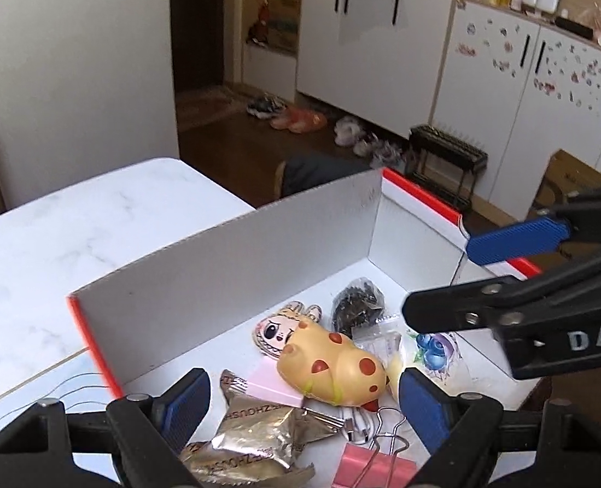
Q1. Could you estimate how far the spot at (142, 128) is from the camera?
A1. 119.6 cm.

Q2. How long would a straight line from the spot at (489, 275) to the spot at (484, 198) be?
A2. 169.4 cm.

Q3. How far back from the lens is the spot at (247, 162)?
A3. 213.4 cm.

